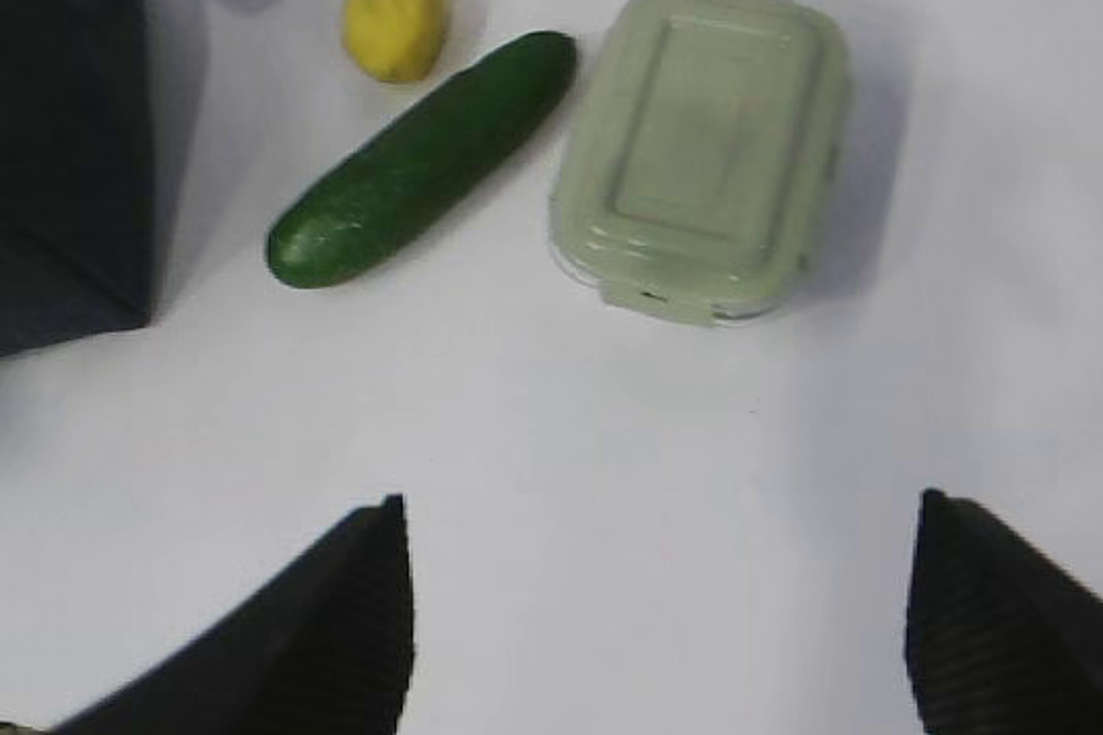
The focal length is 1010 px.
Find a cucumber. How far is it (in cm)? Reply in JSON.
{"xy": [424, 162], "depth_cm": 43.6}
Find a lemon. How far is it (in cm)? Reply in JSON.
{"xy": [397, 3], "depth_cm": 46.3}
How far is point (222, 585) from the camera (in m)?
0.416
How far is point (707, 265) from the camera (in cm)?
38.4
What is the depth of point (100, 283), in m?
0.434
